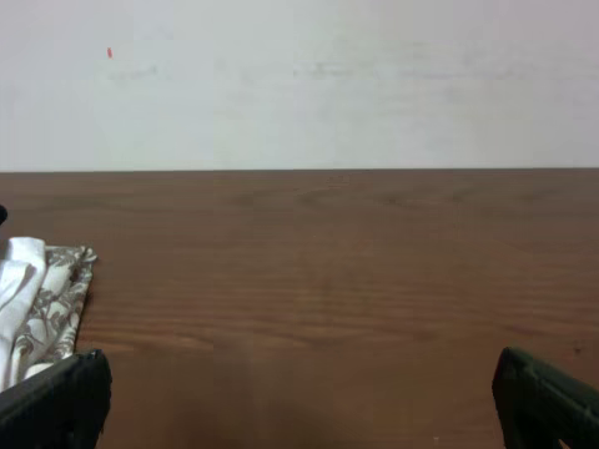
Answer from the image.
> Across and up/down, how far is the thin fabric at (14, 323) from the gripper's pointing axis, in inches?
Left 7.4 inches, down 4.1 inches
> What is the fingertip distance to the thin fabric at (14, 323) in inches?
About 10.0 inches
